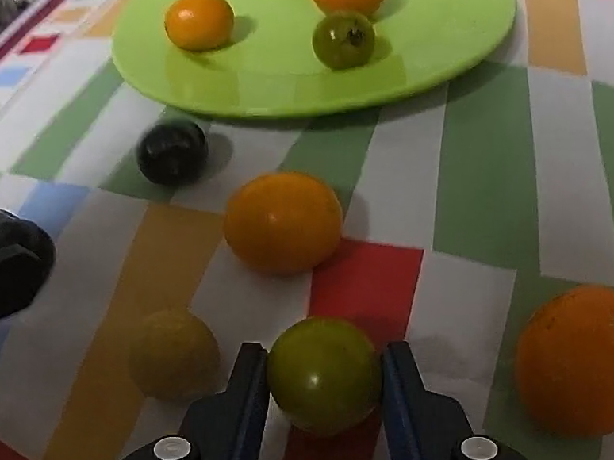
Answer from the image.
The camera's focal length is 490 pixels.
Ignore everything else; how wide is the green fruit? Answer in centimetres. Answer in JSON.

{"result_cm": 2.8}

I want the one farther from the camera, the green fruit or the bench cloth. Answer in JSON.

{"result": "bench cloth"}

